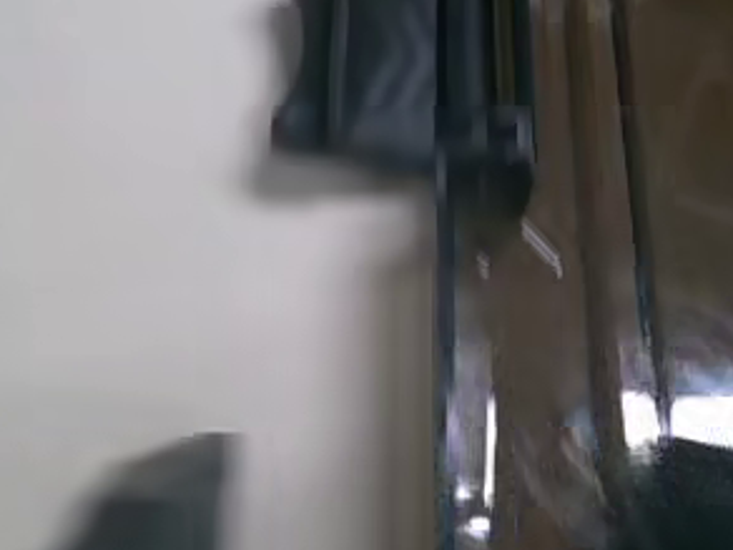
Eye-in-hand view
Is pixel (628, 531) or pixel (242, 204) the nearer one?
Answer: pixel (628, 531)
Is pixel (581, 71) or pixel (551, 382) the nearer one?
Answer: pixel (551, 382)
what depth is pixel (322, 335) at
(in cm)
Answer: 11.1 cm
what is distance of pixel (450, 74) to the camera
(in cm)
Answer: 12.4 cm
